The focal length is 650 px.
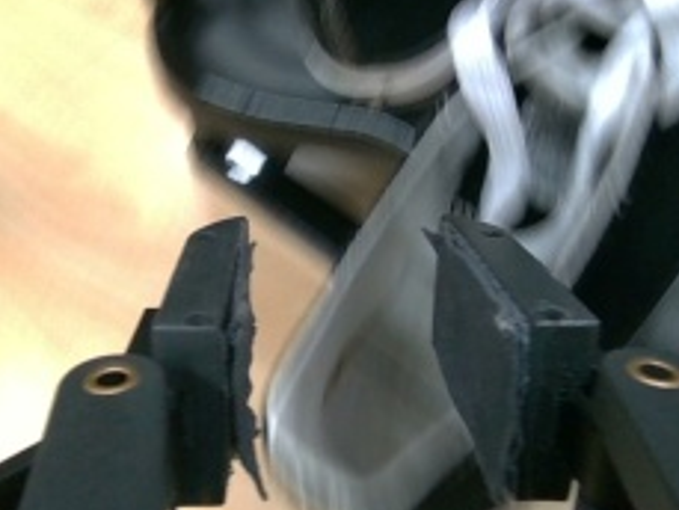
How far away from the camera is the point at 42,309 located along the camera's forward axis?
0.318 m

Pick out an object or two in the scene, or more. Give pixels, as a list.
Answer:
- sneaker (360, 372)

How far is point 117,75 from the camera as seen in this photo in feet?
1.275

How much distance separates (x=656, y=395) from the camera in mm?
68

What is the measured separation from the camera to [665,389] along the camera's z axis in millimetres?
69

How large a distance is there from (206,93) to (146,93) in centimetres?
14.9

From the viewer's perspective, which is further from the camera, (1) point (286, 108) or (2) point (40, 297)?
(2) point (40, 297)

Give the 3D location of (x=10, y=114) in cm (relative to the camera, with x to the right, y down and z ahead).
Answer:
(-20.2, -8.7, 37.7)

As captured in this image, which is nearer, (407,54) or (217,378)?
(217,378)

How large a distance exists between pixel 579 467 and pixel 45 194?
34.0 centimetres

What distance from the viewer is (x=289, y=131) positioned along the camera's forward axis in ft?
0.803

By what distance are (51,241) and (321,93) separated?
183 mm

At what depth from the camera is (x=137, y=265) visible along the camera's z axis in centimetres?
32.9

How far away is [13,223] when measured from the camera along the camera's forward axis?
342 mm

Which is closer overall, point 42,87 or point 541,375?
point 541,375

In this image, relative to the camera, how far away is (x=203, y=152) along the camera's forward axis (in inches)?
14.07

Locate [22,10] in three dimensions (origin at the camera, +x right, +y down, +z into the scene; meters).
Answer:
(-0.219, -0.169, 0.419)
